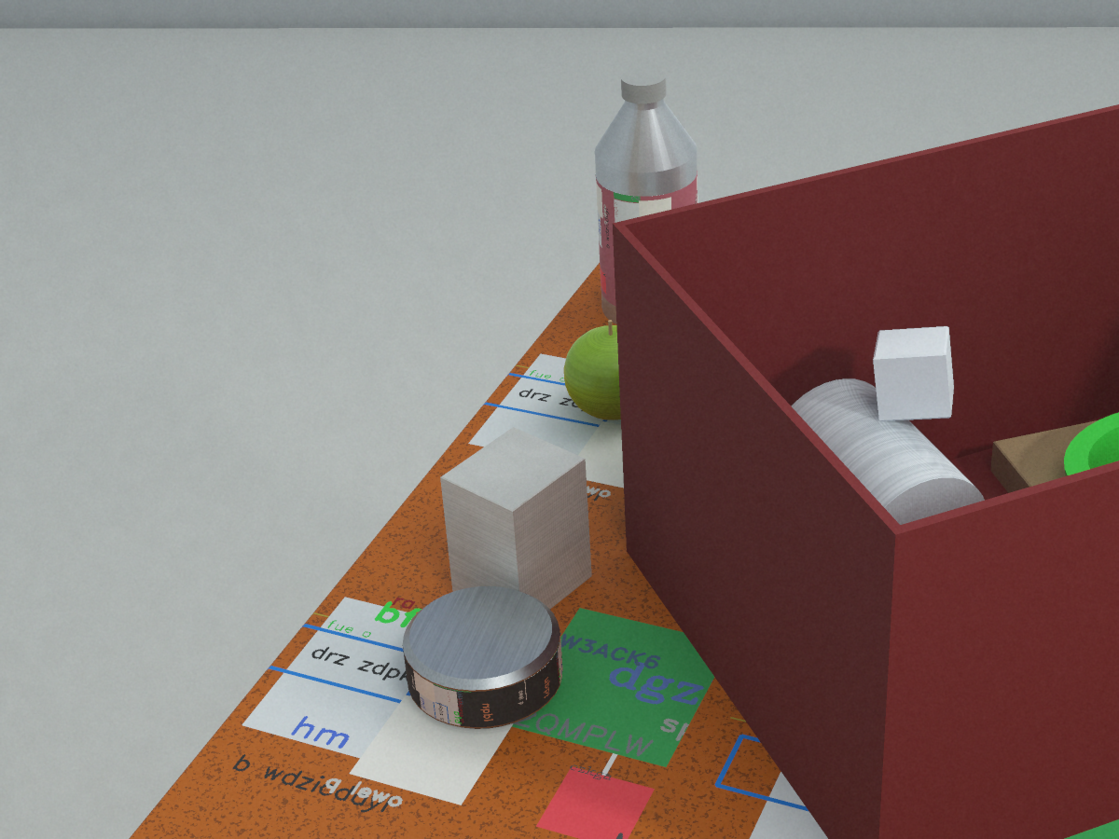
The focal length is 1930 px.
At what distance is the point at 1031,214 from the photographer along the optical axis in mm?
1119

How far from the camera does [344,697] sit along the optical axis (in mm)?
1050

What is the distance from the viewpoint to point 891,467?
1.022 metres

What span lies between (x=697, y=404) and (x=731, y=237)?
0.125 meters

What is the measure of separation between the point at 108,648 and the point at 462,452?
1.270 meters

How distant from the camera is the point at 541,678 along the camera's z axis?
101.8 centimetres

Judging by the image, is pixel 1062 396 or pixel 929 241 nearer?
pixel 929 241

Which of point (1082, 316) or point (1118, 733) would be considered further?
point (1082, 316)

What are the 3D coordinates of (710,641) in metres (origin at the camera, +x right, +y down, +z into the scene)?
(0.081, 0.120, 1.040)

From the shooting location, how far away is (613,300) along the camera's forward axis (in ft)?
4.431

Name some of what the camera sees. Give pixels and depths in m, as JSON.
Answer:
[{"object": "cube", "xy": [914, 374], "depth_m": 1.040}]

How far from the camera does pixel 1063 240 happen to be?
3.735ft

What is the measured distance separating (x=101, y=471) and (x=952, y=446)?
174.8 centimetres

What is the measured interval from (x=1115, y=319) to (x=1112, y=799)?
0.361 metres

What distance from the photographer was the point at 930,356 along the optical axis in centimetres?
103.3

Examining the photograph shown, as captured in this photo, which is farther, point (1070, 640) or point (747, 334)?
point (747, 334)

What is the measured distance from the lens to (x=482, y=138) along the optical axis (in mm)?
3522

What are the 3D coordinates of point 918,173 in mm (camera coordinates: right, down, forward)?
(200, -137, 1073)
